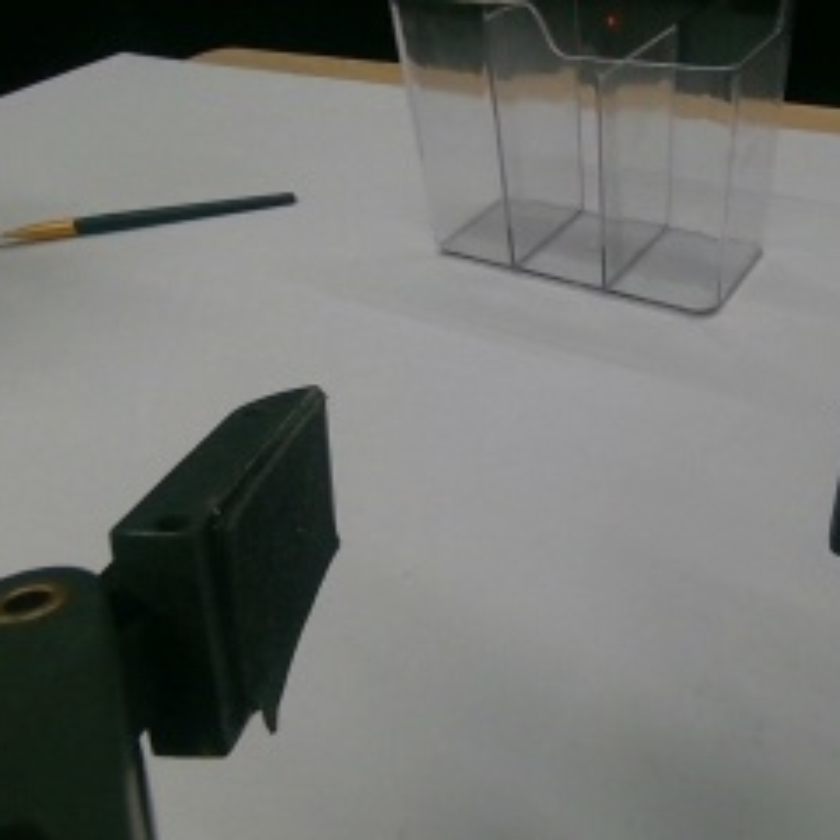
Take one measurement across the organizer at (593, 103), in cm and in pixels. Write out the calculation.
True size ≈ 12.9 cm
Edge pixels: (421, 150), (771, 158)
Size in pixels = √((771 − 421)² + (158 − 150)²) = 350 px
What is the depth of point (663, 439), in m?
0.23
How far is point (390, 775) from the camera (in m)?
0.16
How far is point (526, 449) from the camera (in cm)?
23.0
